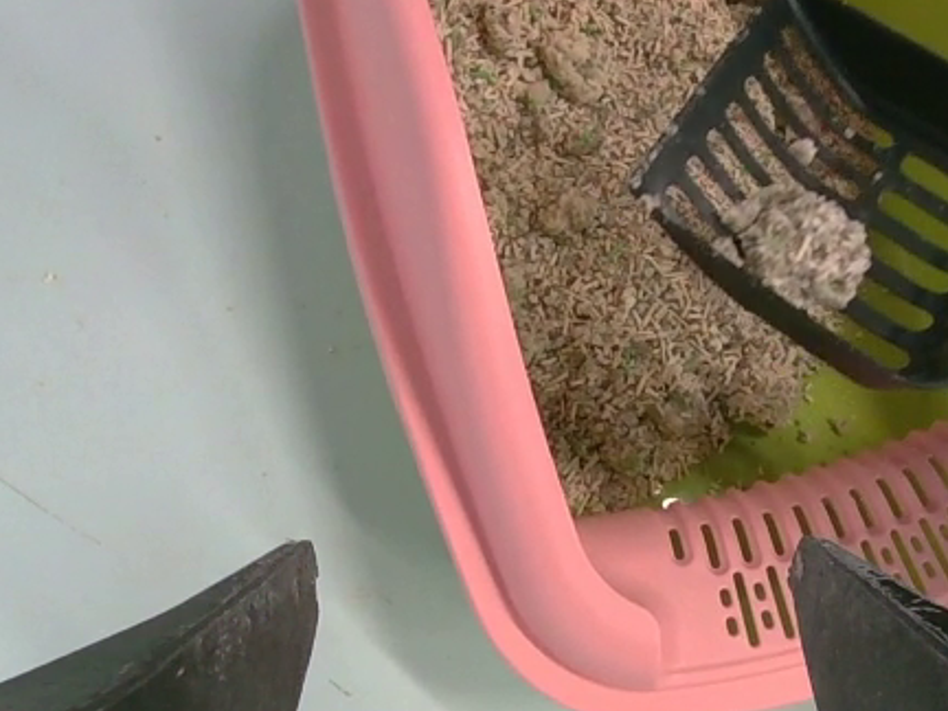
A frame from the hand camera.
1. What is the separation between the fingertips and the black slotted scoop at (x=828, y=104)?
about 201 millimetres
